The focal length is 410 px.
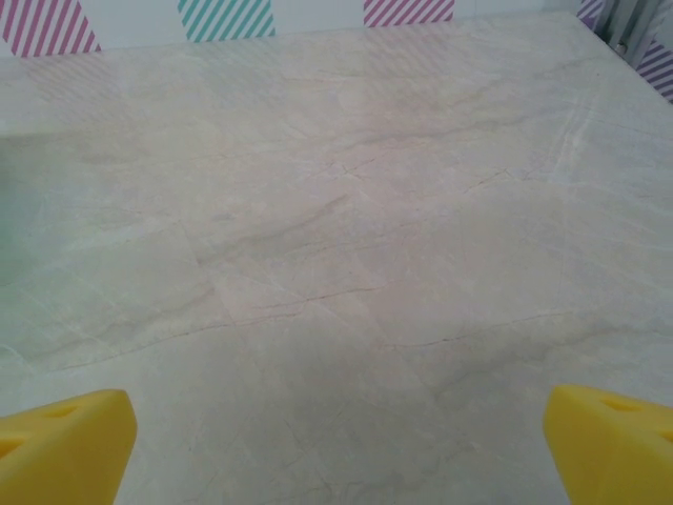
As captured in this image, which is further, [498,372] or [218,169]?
[218,169]

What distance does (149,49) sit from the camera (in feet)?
1.338

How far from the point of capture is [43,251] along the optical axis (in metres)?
0.237

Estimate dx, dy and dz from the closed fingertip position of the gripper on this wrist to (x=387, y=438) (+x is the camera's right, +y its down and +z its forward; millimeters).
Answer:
(20, 37, 69)

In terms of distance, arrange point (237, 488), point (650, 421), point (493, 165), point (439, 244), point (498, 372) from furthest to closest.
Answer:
point (493, 165) → point (439, 244) → point (498, 372) → point (237, 488) → point (650, 421)

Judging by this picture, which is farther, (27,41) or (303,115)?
(27,41)

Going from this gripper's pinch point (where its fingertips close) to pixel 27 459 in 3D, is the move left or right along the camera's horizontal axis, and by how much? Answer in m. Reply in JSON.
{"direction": "left", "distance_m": 0.048}

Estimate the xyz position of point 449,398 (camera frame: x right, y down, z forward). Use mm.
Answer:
(49, 60, 170)

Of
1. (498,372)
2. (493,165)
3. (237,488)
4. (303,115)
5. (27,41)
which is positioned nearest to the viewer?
(237,488)

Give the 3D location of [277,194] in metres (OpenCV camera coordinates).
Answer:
(-0.034, -0.037, 0.258)

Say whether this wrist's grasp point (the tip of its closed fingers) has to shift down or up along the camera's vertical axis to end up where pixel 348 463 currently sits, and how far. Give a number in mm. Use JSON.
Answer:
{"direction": "down", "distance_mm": 45}

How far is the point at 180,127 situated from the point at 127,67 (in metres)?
0.130

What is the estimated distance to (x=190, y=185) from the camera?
268 mm

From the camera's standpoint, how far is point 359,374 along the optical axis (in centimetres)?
17.9

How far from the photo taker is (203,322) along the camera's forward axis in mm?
201

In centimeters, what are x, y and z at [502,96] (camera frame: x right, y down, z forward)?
(13.2, -12.2, 31.7)

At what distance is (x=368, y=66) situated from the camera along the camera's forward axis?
0.358 meters

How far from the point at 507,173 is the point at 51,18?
435 millimetres

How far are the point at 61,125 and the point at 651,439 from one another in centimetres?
39.5

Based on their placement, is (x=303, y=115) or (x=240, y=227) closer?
(x=240, y=227)

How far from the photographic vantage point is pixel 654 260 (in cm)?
20.9

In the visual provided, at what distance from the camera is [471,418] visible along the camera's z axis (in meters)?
0.165

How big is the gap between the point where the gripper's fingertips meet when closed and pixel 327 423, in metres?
0.081

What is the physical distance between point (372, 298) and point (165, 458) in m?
0.112

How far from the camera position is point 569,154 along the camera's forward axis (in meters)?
0.268

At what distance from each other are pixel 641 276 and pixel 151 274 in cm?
25.2

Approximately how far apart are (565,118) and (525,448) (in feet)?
0.785
